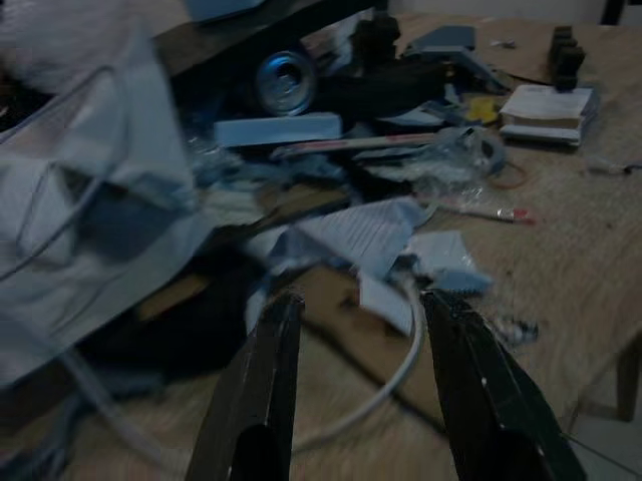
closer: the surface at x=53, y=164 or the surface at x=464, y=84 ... the surface at x=53, y=164
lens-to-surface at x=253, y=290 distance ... 245 millimetres
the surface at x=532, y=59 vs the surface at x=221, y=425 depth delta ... 426 millimetres
